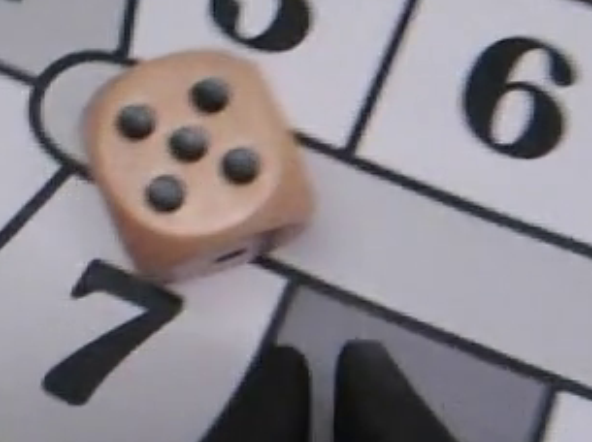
* **the tan die at x=193, y=159 depth:** 13.6 cm.
* **farther object (point x=441, y=152 | point x=198, y=117):** Point x=441, y=152.
* **point x=129, y=123 observed depth:** 13.8 cm.
* **point x=233, y=6 range from camera:** 17.1 cm.
* **point x=515, y=338 distance from lens:** 16.0 cm.
* **true distance the tan die at x=193, y=159 to point x=233, y=6:** 4.6 cm.
* **point x=443, y=200 or point x=154, y=90 in front:** Point x=154, y=90.
